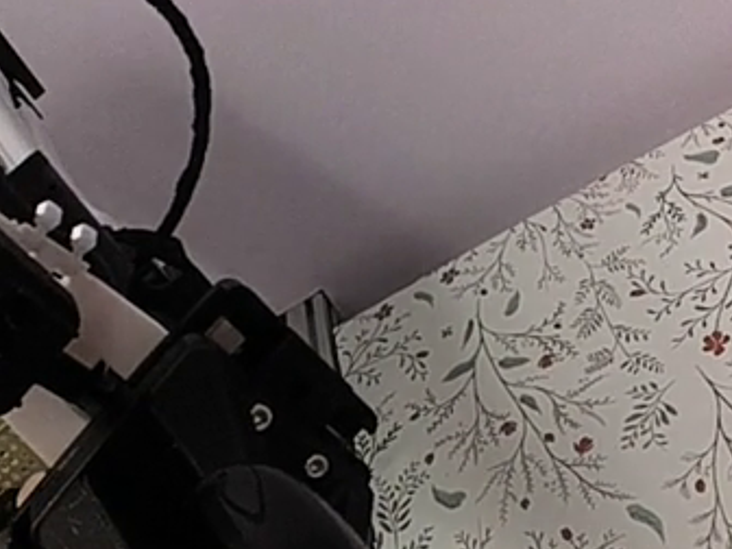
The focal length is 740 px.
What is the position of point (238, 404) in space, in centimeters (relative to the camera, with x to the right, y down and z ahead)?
(-3.0, 2.9, 16.8)

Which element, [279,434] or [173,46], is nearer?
[279,434]

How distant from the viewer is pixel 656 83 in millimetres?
643

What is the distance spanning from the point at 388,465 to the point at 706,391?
0.216 m

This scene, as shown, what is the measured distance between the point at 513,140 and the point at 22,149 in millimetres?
434

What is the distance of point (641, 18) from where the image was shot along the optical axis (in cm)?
61.1

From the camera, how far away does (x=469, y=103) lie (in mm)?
635

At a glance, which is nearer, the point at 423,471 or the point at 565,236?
the point at 423,471

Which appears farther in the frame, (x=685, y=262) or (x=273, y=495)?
(x=685, y=262)

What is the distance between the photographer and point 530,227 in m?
0.614

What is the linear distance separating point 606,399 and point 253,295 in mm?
299

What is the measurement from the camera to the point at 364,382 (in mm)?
572

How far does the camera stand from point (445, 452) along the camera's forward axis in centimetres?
47.2

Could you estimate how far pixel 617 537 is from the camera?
1.173 ft

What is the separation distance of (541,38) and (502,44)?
1.41 inches

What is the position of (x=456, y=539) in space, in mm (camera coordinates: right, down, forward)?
(51, 155, 414)

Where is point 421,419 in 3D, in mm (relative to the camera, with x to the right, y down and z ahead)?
(38, 100, 508)

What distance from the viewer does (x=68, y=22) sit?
54.9 cm

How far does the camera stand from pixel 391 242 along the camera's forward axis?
69.3 centimetres

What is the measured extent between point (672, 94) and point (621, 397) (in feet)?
1.174

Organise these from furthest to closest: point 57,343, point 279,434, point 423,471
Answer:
point 423,471, point 279,434, point 57,343

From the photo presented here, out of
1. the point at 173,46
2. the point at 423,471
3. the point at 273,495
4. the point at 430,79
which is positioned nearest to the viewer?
the point at 273,495

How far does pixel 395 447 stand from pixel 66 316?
0.368 metres
